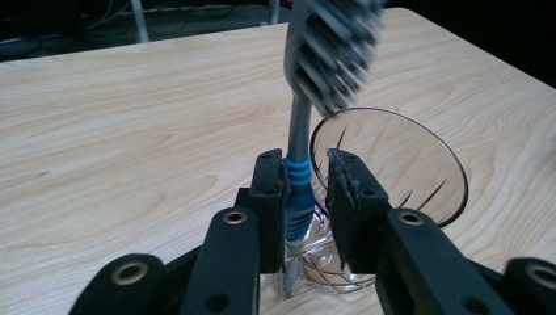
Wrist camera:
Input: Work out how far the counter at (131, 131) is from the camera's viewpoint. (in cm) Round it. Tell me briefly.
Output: It's about 26 cm away.
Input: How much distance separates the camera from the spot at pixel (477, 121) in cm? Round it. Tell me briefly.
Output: I'd estimate 34 cm.
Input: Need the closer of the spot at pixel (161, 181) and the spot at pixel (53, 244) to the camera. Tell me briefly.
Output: That's the spot at pixel (53, 244).
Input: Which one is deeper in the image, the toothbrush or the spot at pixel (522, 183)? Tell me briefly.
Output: I'd go with the spot at pixel (522, 183).
